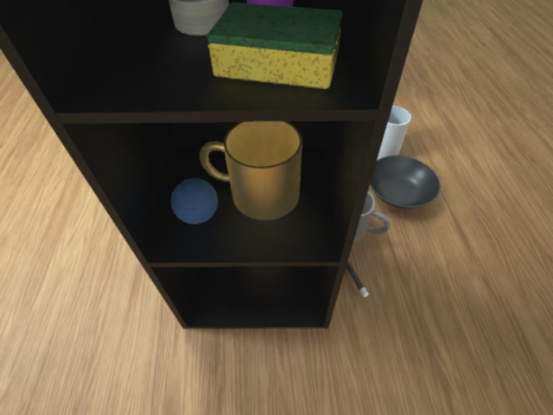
measured depth of the mug at pixel <257, 182>: 372mm
measured depth of the bowl at pixel <404, 181>: 740mm
measured depth of the ball at pixel <193, 201>: 384mm
measured depth of the sponge at pixel <276, 44>: 226mm
measured depth of the point at <418, 121>: 875mm
measured depth of the point at <14, 291>: 599mm
